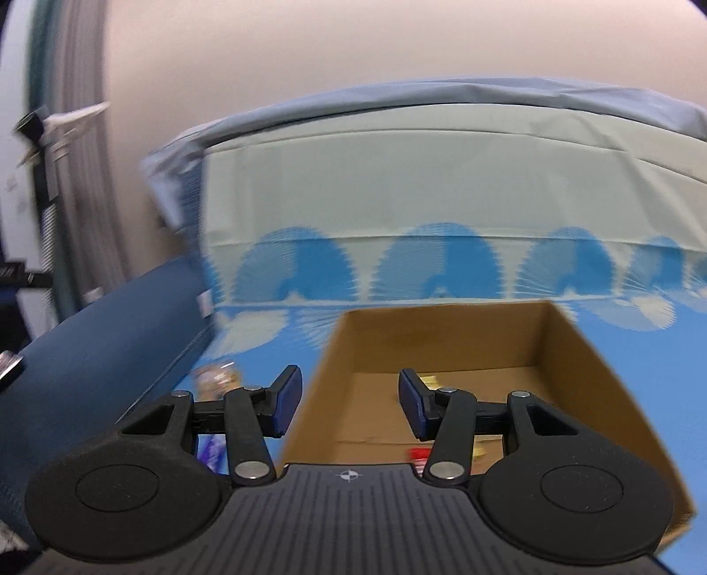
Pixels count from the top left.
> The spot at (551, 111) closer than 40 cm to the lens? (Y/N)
N
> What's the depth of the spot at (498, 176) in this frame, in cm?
Roughly 57.9 cm
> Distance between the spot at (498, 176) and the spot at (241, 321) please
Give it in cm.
Roughly 61.0 cm
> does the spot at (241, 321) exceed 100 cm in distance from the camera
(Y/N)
N
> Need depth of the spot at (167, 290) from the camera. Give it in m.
Roughly 0.560 m
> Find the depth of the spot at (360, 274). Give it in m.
Roughly 0.650 m
